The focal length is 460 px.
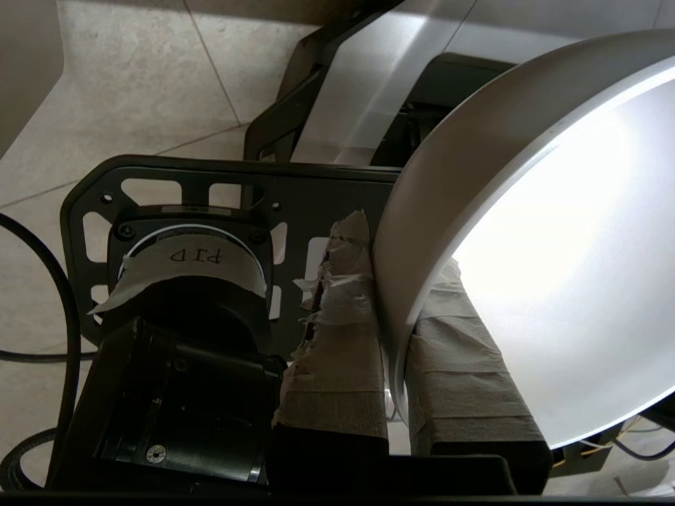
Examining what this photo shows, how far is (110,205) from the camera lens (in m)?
0.268

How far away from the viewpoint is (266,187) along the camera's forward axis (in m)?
0.287

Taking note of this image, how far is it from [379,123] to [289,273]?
21.7 centimetres

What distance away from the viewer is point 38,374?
3.160 ft

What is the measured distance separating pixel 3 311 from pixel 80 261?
2.356 feet

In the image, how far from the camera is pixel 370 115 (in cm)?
45.6

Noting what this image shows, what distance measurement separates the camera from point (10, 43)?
416mm

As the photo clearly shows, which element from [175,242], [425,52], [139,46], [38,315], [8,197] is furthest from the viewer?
[38,315]

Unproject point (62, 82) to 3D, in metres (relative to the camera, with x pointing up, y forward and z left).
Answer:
(0.223, 0.600, 0.361)

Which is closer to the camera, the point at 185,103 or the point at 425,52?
the point at 425,52

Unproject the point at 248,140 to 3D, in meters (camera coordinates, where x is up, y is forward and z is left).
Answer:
(0.117, 0.482, 0.094)

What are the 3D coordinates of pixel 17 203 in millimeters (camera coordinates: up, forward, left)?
(76, 699, 490)

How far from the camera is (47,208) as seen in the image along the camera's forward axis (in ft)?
2.341

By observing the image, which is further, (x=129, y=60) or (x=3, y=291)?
(x=3, y=291)

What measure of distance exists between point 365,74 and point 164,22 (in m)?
0.305

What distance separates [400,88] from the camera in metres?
0.443

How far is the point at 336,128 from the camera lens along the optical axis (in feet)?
1.532

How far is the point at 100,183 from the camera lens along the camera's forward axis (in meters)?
0.263

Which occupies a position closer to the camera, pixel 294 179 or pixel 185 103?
pixel 294 179

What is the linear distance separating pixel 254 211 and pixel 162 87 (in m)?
0.431

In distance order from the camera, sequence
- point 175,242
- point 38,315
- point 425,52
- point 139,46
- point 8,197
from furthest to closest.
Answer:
1. point 38,315
2. point 8,197
3. point 139,46
4. point 425,52
5. point 175,242

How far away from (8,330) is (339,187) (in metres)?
0.863

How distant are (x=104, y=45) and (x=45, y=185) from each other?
24.3 centimetres
